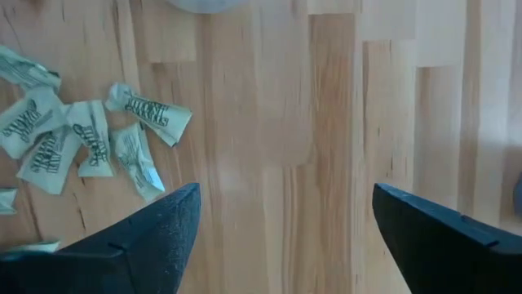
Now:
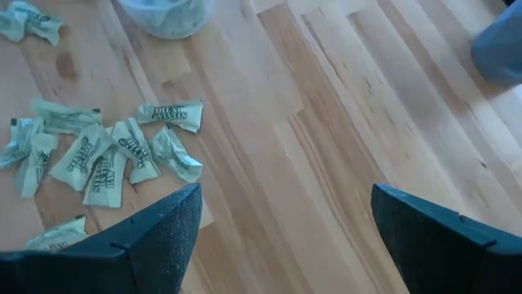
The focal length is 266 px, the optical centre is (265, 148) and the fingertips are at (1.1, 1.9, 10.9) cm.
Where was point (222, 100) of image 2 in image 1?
[217, 115]
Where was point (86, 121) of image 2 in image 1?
[38, 79]
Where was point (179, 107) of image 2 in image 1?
[161, 108]
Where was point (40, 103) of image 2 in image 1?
out of view
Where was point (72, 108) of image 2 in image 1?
[22, 55]
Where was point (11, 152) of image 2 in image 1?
out of view
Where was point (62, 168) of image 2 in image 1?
out of view
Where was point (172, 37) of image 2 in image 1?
[185, 8]
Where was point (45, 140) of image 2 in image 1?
out of view
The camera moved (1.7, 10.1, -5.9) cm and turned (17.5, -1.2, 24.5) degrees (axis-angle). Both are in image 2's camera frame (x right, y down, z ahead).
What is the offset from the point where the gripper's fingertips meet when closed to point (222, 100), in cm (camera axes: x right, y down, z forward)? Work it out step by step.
Same point in image 1: (217, 115)
Lens distortion: small
Without the rotation = (217, 115) rotated by (-17.5, 1.2, -24.5) degrees = (230, 217)
Shift in y = 217 - 100 = 117 px
Pixels from centre = 217 - 148 = 69 px
Depth = (focal length * move down - pixels from centre * move ahead) / shift = (266 * 10.1 - 69 * (-5.9)) / 117 = (2686.6 - (-407.1)) / 117 = 3093.7 / 117 = 26.4 cm
Right of the camera = (x - centre x) * depth / focal length = (222 - 265) * 26.4 / 266 = -4.3 cm
Down from the camera = (y - centre y) * depth / focal length = (100 - 148) * 26.4 / 266 = -4.8 cm
From the fingertips = (right, down, depth) - fingertips = (-4.3, -4.8, 26.4) - (1.1, 1.9, 10.9) = (-5.4, -6.7, 15.5) cm
Between the fingers? no
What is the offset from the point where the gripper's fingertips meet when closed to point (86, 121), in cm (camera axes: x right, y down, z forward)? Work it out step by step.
Same point in image 1: (38, 79)
Lens distortion: small
Without the rotation = (38, 79) rotated by (-17.5, 1.2, -24.5) degrees = (51, 259)
Shift in y = 259 - 121 = 138 px
Pixels from centre = 259 - 148 = 111 px
Depth = (focal length * move down - pixels from centre * move ahead) / shift = (266 * 10.1 - 111 * (-5.9)) / 138 = (2686.6 - (-654.9)) / 138 = 3341.5 / 138 = 24.2 cm
Right of the camera ≈ -16.5 cm
Down from the camera ≈ -2.5 cm
From the fingertips = (right, down, depth) - fingertips = (-16.5, -2.5, 24.2) - (1.1, 1.9, 10.9) = (-17.6, -4.4, 13.3) cm
Between the fingers? no
